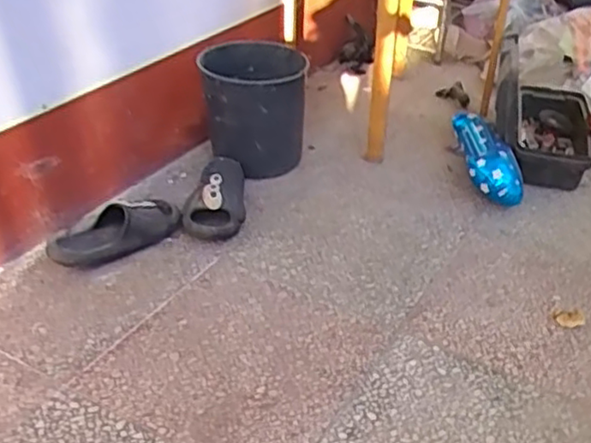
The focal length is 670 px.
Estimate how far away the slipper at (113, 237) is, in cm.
130.8
